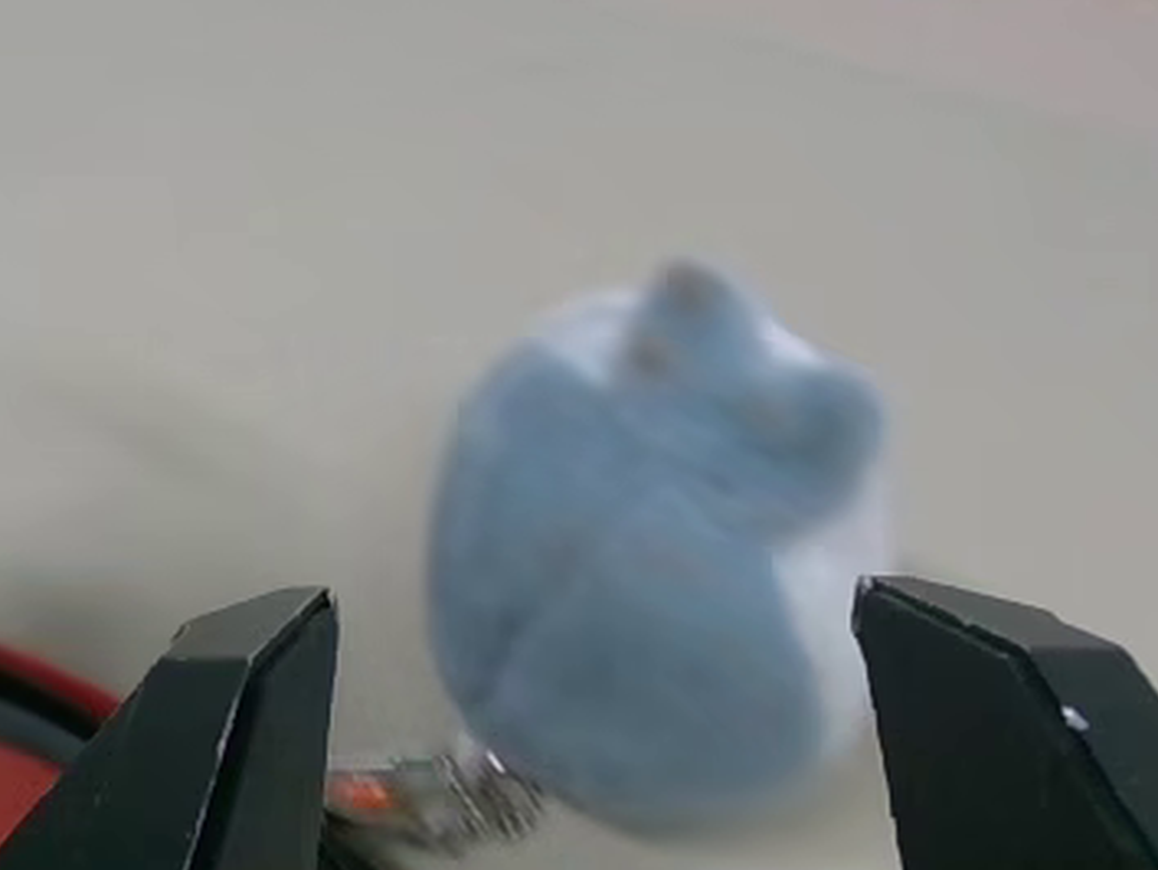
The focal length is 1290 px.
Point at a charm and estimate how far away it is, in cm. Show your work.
Position in the image: (655, 554)
Endpoints: (426, 549), (884, 549)
Size in the image = 884 - 426 = 458 px
Physical size ≈ 6.4 cm
Distance = focal length × physical size / size in the image = 1290 × 6.4 / 458 = 18.0 cm
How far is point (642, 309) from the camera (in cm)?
16.9
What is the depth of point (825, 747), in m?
0.182
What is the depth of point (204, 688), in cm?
7.9
